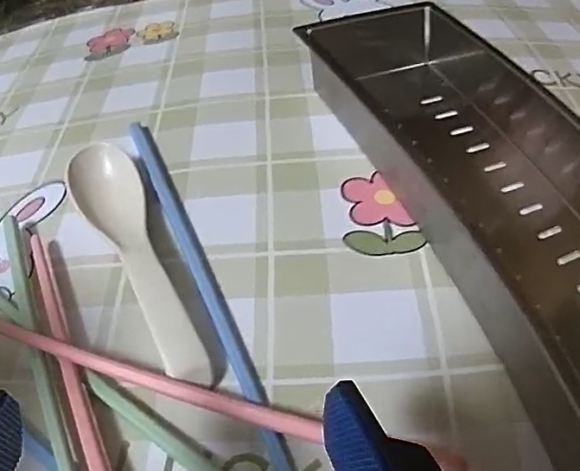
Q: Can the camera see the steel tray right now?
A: yep
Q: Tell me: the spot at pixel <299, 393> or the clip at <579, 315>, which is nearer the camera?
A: not in this picture
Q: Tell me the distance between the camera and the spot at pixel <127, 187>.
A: about 10 inches
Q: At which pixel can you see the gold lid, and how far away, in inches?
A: not in view
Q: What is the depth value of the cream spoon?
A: about 8 inches
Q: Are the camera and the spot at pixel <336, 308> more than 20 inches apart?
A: nope
